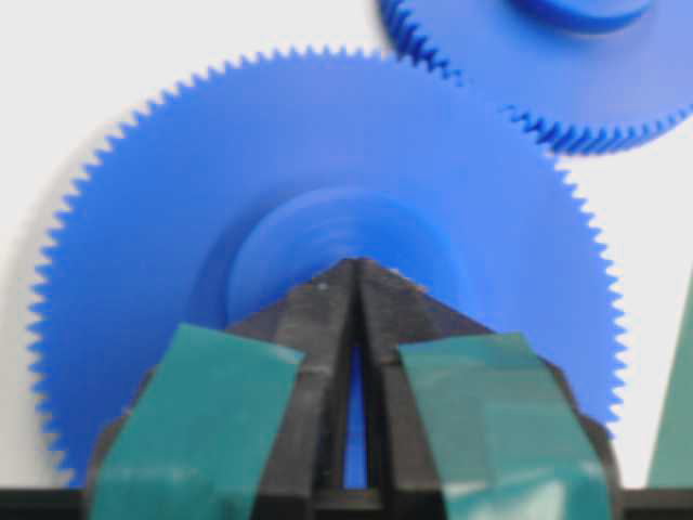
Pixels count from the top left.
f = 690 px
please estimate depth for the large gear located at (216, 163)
It's about 16.3 cm away.

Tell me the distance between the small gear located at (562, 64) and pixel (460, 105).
About 2.6 cm, straight-line.

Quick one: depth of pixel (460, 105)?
That's 16.9 cm.

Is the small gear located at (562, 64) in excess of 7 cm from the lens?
Yes

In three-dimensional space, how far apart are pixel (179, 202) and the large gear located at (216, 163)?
The distance is about 1.3 cm.

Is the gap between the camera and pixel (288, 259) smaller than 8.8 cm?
No

